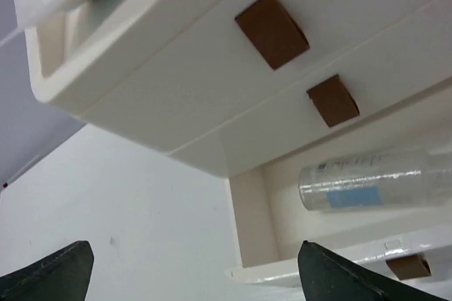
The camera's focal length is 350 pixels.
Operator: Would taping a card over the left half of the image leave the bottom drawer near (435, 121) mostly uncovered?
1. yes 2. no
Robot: 1. yes
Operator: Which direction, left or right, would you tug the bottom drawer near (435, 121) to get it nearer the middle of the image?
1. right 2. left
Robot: 2. left
